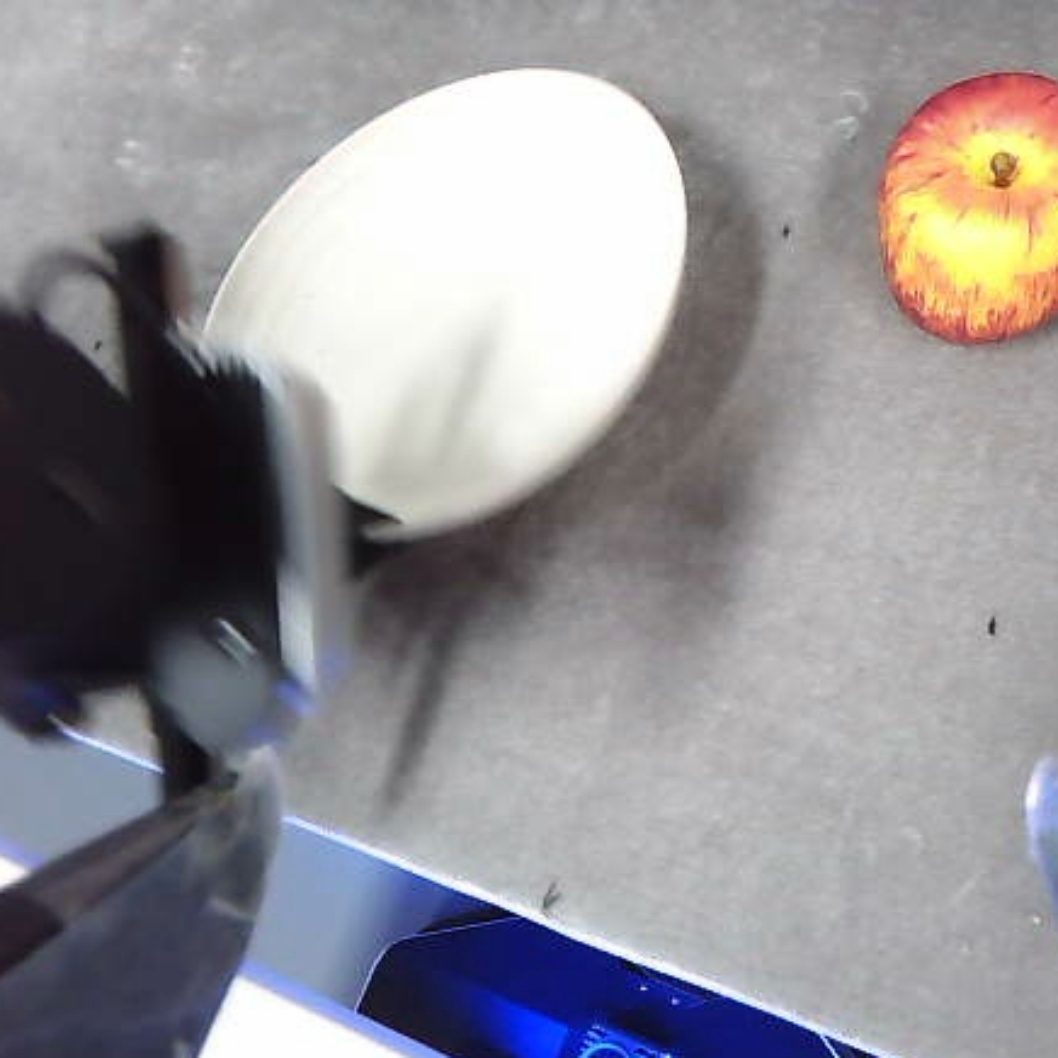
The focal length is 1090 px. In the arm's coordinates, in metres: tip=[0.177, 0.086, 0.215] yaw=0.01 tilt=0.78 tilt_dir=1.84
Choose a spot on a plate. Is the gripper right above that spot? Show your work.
Plate: at (479, 277)
Where the gripper would land: (832, 923)
Gap right in the image: about -0.126 m
Gap up in the image: about 0.242 m
Image right, in the arm's axes = (cos(yaw), sin(yaw)) = (cos(0.01), sin(0.01)) = (1.000, 0.010)
Image up, in the arm's axes = (-sin(yaw), cos(yaw)) = (-0.010, 1.000)
Move = gap right * image right + gap up * image up = -0.126 * (1.000, 0.010) + 0.242 * (-0.010, 1.000) = (-0.128, 0.241) m
Goal = tip + move = (0.177, 0.086) + (-0.128, 0.241) = (0.049, 0.327) m
Length of the move = sqrt((-0.128)^2 + 0.241^2) = 0.273 m
Lined up (within 0.02 m)? 0.273 >= 0.02, so no
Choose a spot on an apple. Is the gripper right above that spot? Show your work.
Apple: at (998, 205)
Where the gripper would land: (832, 923)
Gap right in the image: about 0.063 m
Gap up in the image: about 0.186 m
Image right, in the arm's axes = (cos(yaw), sin(yaw)) = (cos(0.01), sin(0.01)) = (1.000, 0.010)
Image up, in the arm's axes = (-sin(yaw), cos(yaw)) = (-0.010, 1.000)
Move = gap right * image right + gap up * image up = 0.063 * (1.000, 0.010) + 0.186 * (-0.010, 1.000) = (0.061, 0.187) m
Goal = tip + move = (0.177, 0.086) + (0.061, 0.187) = (0.238, 0.273) m
Length of the move = sqrt(0.061^2 + 0.187^2) = 0.197 m
Lined up (within 0.02 m)? 0.197 >= 0.02, so no
